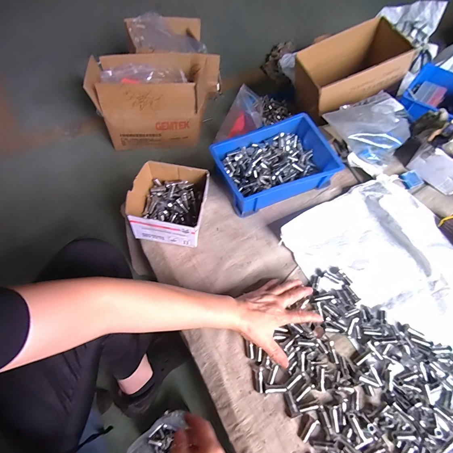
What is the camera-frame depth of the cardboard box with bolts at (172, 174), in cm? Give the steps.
Edge pixels: (125, 196), (202, 209)
Physical size across the view ≈ 16.2 cm
Size in the image = √((202 − 125)² + (209 − 196)²) = 78 px
Focal length ≈ 270 px
Depth = focal length × physical size / size in the image = 270 × 16.2 / 78 = 56.1 cm
